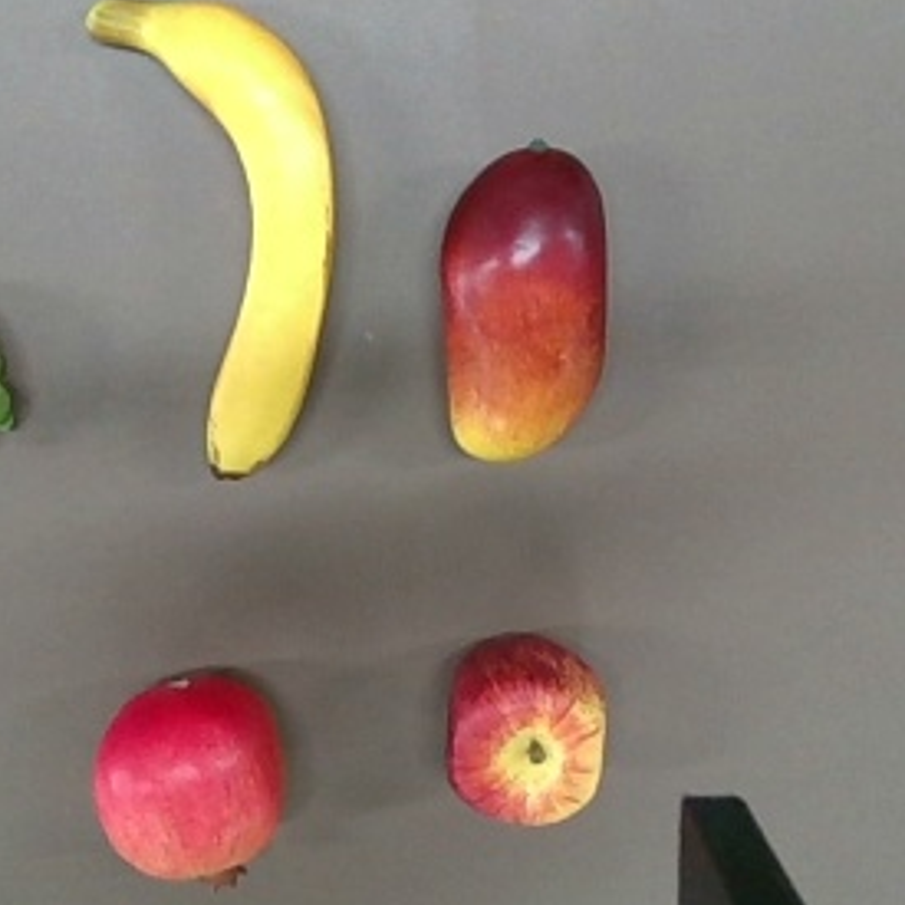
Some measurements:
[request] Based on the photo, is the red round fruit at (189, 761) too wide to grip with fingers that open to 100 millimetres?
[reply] No.
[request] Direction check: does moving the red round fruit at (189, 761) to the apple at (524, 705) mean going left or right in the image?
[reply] Right.
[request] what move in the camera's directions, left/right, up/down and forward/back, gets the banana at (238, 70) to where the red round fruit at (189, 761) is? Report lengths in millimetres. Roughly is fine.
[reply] Left 21 millimetres, down 261 millimetres and forward 19 millimetres.
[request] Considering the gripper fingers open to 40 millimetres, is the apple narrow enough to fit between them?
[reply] No.
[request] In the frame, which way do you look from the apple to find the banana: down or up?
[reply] Up.
